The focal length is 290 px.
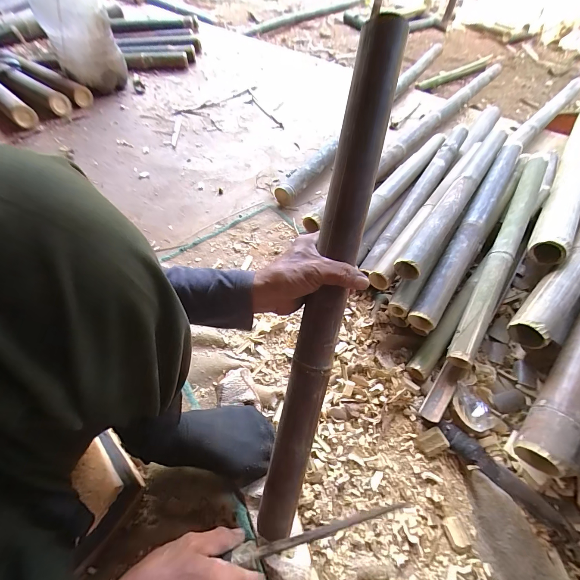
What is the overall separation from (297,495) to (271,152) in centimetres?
98.8

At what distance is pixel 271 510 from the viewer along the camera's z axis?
39.8 centimetres

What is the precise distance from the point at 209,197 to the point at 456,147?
29.74 inches

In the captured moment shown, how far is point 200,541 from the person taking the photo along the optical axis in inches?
11.88

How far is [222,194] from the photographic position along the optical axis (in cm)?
89.1

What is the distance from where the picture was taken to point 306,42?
195.3 centimetres

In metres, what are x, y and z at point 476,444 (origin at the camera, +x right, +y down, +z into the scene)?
(0.328, 0.270, 0.507)

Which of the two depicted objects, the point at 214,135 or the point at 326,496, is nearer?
the point at 326,496

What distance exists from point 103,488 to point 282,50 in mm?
2010

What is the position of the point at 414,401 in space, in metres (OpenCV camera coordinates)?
(0.241, 0.215, 0.558)

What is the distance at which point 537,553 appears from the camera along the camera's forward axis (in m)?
0.432

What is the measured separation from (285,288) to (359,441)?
0.366 meters

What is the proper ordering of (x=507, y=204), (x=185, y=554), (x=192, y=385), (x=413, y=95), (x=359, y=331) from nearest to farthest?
(x=185, y=554) → (x=192, y=385) → (x=359, y=331) → (x=507, y=204) → (x=413, y=95)

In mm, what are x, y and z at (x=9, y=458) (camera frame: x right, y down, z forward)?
(-224, 134, 231)

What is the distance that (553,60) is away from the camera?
1.825 meters

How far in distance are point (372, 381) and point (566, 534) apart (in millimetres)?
347

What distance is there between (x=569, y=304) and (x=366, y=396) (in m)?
0.411

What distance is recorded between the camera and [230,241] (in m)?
0.785

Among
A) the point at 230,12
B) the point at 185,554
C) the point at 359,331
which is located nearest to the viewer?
the point at 185,554

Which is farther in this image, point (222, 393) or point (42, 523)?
point (222, 393)

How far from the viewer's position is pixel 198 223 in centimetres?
81.6

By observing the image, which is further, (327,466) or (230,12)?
(230,12)

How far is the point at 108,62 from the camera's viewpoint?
3.690ft
